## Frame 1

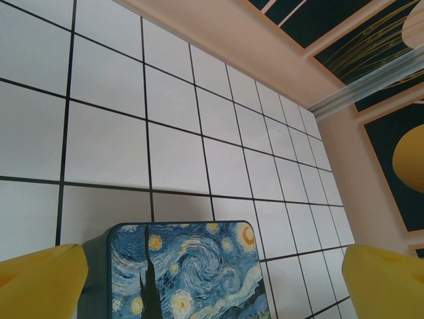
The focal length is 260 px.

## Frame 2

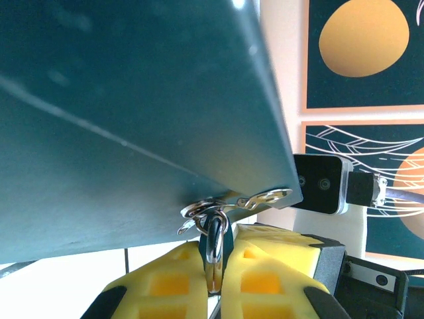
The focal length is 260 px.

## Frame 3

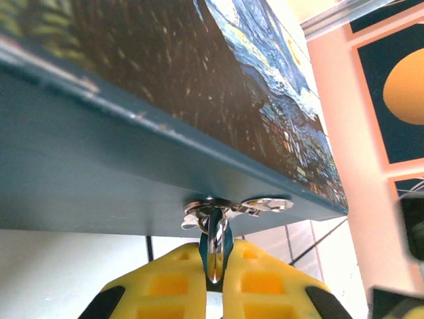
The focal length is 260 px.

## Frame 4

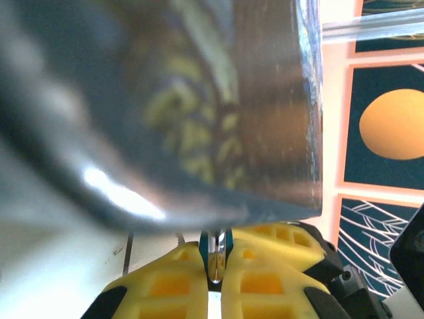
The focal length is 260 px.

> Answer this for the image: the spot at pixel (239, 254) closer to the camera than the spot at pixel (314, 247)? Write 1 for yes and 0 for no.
1
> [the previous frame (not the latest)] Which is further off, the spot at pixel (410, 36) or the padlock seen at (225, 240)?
The spot at pixel (410, 36) sits farther back.
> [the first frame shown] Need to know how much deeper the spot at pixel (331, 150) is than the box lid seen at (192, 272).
I'd say 56.7 centimeters.
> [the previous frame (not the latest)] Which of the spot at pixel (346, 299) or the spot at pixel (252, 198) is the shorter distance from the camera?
The closer one is the spot at pixel (252, 198).
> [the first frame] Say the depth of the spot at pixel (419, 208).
It's about 63.5 centimeters away.
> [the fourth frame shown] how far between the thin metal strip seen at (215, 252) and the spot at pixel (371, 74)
77.7 centimeters or so.
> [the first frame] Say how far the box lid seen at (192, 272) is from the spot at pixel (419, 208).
Around 66.5 centimeters.
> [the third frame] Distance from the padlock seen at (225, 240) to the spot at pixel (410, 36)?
Approximately 77.6 centimeters.
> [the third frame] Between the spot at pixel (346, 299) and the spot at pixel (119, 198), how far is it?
They're about 50.7 centimeters apart.
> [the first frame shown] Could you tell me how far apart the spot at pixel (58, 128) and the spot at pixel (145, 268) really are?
Looks like 17.5 centimeters.
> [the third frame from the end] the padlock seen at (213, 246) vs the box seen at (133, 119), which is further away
The padlock.
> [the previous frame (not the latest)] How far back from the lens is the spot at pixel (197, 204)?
8.1 centimeters.
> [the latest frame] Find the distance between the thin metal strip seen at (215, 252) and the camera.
It's about 7.9 centimeters away.
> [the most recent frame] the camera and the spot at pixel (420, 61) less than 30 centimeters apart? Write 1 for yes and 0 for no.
0
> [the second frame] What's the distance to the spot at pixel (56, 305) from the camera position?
About 14.0 centimeters.
